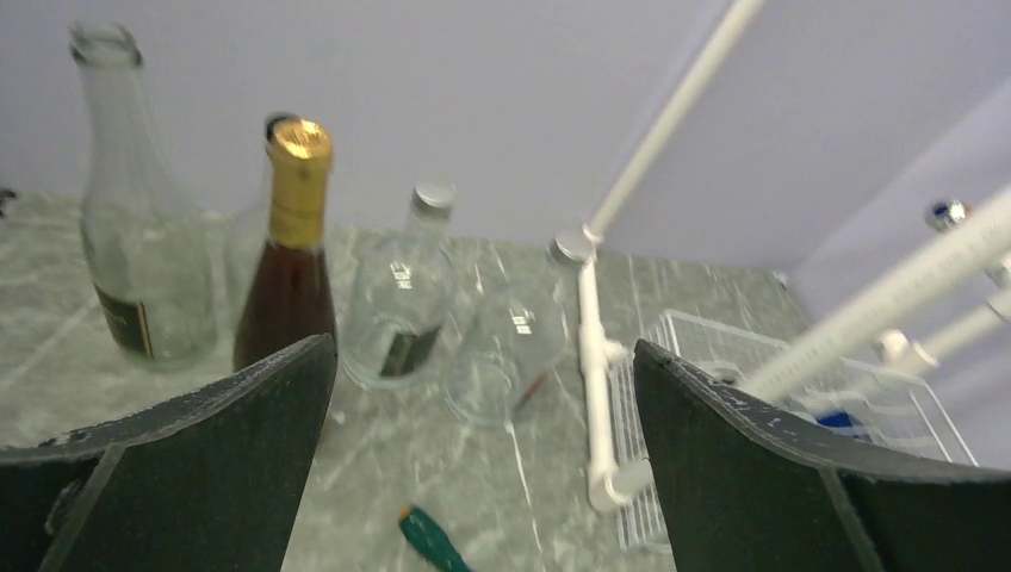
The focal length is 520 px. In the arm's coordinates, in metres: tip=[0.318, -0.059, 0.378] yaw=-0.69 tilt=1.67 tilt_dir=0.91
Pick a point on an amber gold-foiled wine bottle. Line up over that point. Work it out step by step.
Amber gold-foiled wine bottle: at (289, 298)
Spot straight below the gripper: below the image
Error right in the image ~ -0.082 m
Error up in the image ~ 0.124 m
Image right, in the arm's axes = (cos(yaw), sin(yaw)) = (cos(-0.69), sin(-0.69)) = (0.771, -0.637)
Image up, in the arm's axes = (-sin(yaw), cos(yaw)) = (0.637, 0.771)
Move = error right * image right + error up * image up = -0.082 * (0.771, -0.637) + 0.124 * (0.637, 0.771) = (0.016, 0.148) m
Target = tip + move = (0.318, -0.059) + (0.016, 0.148) = (0.334, 0.089) m
Length of the move = sqrt(0.016**2 + 0.148**2) = 0.149 m
Lined up already (within 0.02 m)? 0.149 >= 0.02, so no
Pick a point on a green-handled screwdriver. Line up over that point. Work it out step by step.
Green-handled screwdriver: at (426, 536)
Spot straight below the gripper: below the image
Error right in the image ~ 0.058 m
Error up in the image ~ 0.067 m
Image right, in the arm's axes = (cos(yaw), sin(yaw)) = (cos(-0.69), sin(-0.69)) = (0.771, -0.637)
Image up, in the arm's axes = (-sin(yaw), cos(yaw)) = (0.637, 0.771)
Move = error right * image right + error up * image up = 0.058 * (0.771, -0.637) + 0.067 * (0.637, 0.771) = (0.087, 0.015) m
Target = tip + move = (0.318, -0.059) + (0.087, 0.015) = (0.405, -0.044) m
Length of the move = sqrt(0.087**2 + 0.015**2) = 0.088 m
Lined up already (within 0.02 m)? 0.088 >= 0.02, so no
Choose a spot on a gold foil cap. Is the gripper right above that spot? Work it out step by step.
Gold foil cap: at (299, 143)
Spot straight below the gripper: below the image
Error right in the image ~ -0.086 m
Error up in the image ~ 0.130 m
Image right, in the arm's axes = (cos(yaw), sin(yaw)) = (cos(-0.69), sin(-0.69)) = (0.771, -0.637)
Image up, in the arm's axes = (-sin(yaw), cos(yaw)) = (0.637, 0.771)
Move = error right * image right + error up * image up = -0.086 * (0.771, -0.637) + 0.130 * (0.637, 0.771) = (0.017, 0.155) m
Target = tip + move = (0.318, -0.059) + (0.017, 0.155) = (0.335, 0.096) m
Length of the move = sqrt(0.017**2 + 0.155**2) = 0.156 m
Lined up (within 0.02 m)? 0.156 >= 0.02, so no
